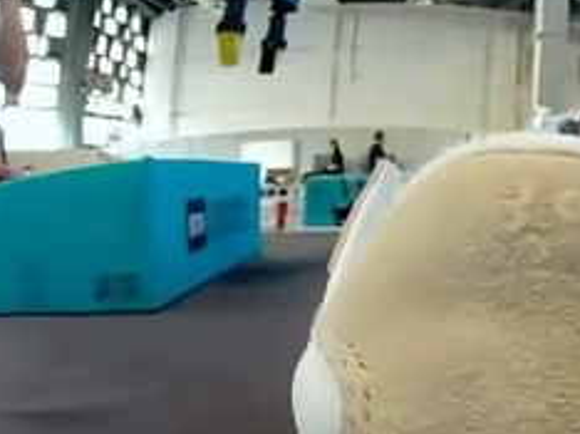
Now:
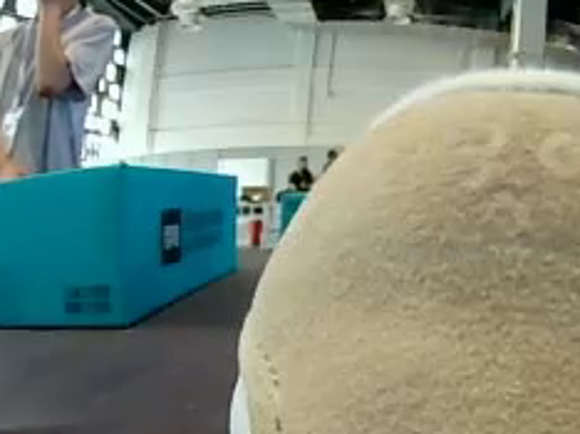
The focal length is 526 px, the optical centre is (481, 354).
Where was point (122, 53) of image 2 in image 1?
[143, 39]
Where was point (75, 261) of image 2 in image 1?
[105, 250]
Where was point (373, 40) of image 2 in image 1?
[395, 22]
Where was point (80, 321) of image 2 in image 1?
[109, 306]
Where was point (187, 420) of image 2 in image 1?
[215, 397]
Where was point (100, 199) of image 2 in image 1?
[126, 191]
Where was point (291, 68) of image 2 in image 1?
[313, 50]
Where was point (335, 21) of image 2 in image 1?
[357, 3]
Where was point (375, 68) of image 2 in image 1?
[398, 49]
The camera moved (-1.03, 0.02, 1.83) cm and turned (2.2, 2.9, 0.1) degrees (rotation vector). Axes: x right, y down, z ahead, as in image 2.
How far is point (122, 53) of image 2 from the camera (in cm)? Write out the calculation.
In image 1: (143, 39)
Lens distortion: too large to triangulate
Estimated depth ~ 508.3 cm
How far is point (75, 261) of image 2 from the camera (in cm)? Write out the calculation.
In image 1: (105, 250)
Lens distortion: too large to triangulate
Estimated depth ~ 34.6 cm
